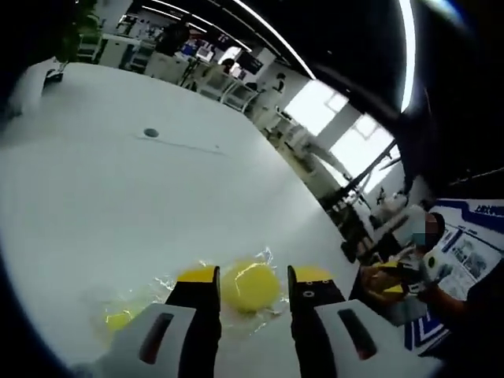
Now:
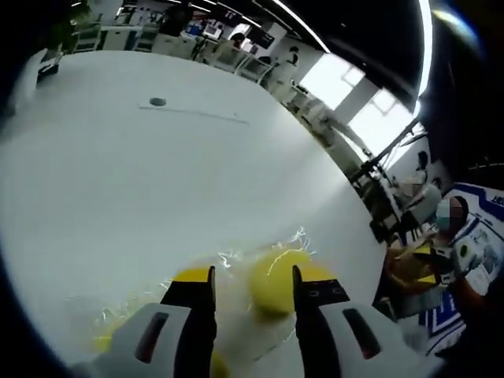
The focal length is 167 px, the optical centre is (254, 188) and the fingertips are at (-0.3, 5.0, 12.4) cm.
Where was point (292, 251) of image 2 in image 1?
[258, 265]
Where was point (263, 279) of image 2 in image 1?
[235, 288]
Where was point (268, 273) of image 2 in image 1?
[236, 283]
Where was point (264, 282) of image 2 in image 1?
[236, 291]
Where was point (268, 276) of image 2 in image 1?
[238, 286]
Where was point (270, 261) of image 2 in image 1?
[236, 273]
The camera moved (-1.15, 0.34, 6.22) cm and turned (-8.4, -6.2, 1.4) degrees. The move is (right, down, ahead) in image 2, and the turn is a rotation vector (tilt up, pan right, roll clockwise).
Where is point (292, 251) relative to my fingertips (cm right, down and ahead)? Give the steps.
Match in image 1: (258, 265)
Lens distortion: too large to triangulate
Depth by eye ≈ 17.5 cm
Right of the camera ≈ 4.2 cm
Down from the camera ≈ 7.0 cm
Offset = (right, down, depth) − fingertips = (4.2, 7.0, 17.5) − (-0.3, 5.0, 12.4) = (4.5, 2.0, 5.1) cm
Between the fingers? no
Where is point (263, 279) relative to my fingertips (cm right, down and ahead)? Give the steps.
Match in image 1: (235, 288)
Lens distortion: too large to triangulate
Depth by eye ≈ 14.1 cm
Right of the camera ≈ 0.8 cm
Down from the camera ≈ 8.6 cm
Offset = (right, down, depth) − fingertips = (0.8, 8.6, 14.1) − (-0.3, 5.0, 12.4) = (1.1, 3.6, 1.7) cm
Between the fingers? no
